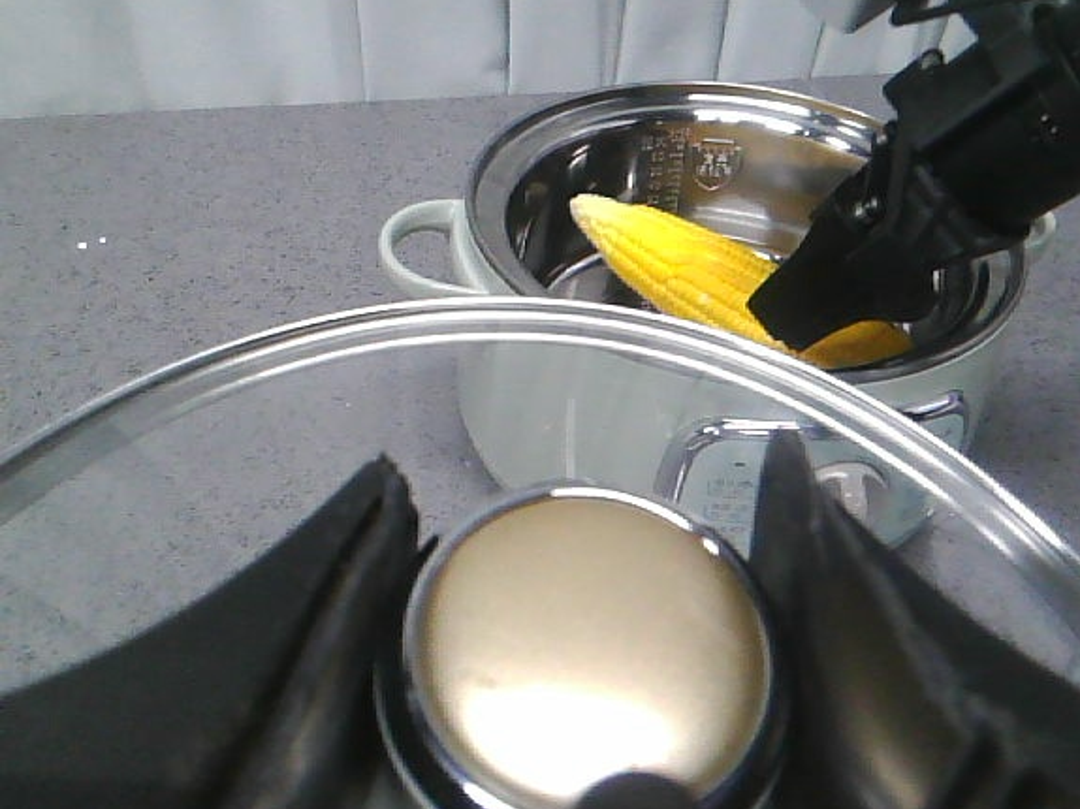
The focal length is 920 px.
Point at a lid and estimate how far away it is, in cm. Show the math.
Pixel: (587, 642)
Edge pixels: (408, 672), (762, 623)
Size in pixels = √((762 − 408)² + (672 − 623)²) = 357 px
True size ≈ 3.7 cm
Distance from the camera = focal length × true size ÷ size in pixels = 920 × 3.7 ÷ 357 = 9.5 cm
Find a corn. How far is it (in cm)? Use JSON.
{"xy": [697, 273], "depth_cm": 42.4}
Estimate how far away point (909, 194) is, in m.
0.303
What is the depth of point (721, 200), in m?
0.504
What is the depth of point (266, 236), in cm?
58.5
